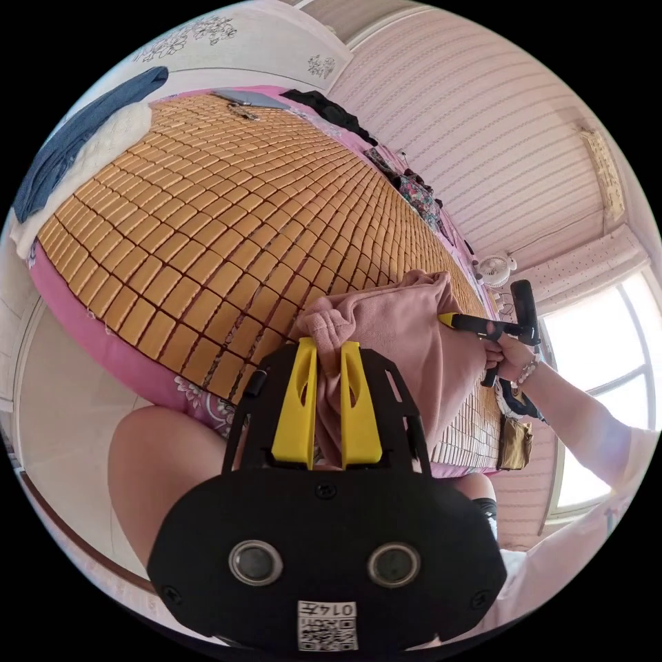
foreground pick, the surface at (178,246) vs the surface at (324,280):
the surface at (178,246)
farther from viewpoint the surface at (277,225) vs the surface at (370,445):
the surface at (277,225)
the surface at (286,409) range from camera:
7 cm
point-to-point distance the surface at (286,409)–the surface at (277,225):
25 cm
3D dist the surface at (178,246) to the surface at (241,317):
11 cm
